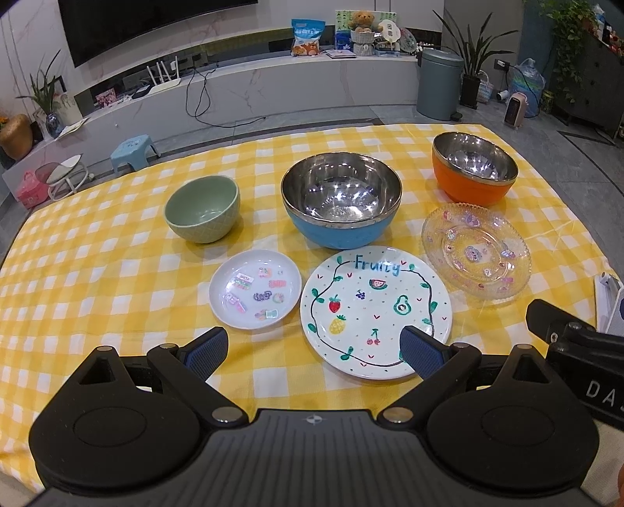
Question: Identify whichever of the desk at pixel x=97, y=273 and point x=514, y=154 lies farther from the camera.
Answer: point x=514, y=154

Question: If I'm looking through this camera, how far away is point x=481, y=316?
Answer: 10.8 inches

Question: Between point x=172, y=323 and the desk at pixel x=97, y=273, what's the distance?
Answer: 7.0 inches

